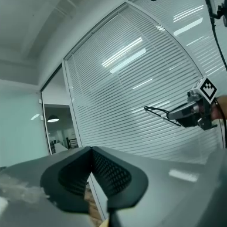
Query: Which is closest to the camera between the spot at (x=120, y=168) and the spot at (x=96, y=153)?
Result: The spot at (x=120, y=168), I think.
Query: Which is closest to the camera between the spot at (x=158, y=106) and the spot at (x=121, y=174)?
Result: The spot at (x=121, y=174), I think.
Query: Which is closest to the camera between the spot at (x=133, y=174) and the spot at (x=106, y=158)?
Result: The spot at (x=133, y=174), I think.
Query: Work out how far the spot at (x=141, y=168) is from the camera's viewpoint. Measure in centimeters. Roughly is fine.
Result: 6 centimeters, roughly.
Query: Work out how far the spot at (x=133, y=174) is from the spot at (x=96, y=153). Measure in centimeters. Roughly is fine.
Result: ~5 centimeters
